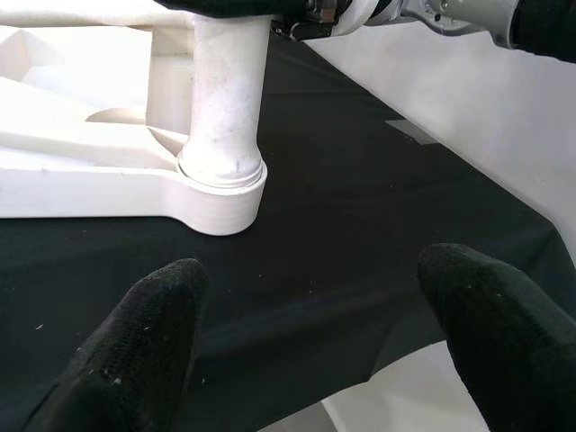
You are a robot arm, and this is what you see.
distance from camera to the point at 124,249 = 8.8in
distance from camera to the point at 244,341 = 7.9in
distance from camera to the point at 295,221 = 11.0in
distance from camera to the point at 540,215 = 14.9in
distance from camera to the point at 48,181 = 8.1in
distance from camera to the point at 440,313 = 3.5in
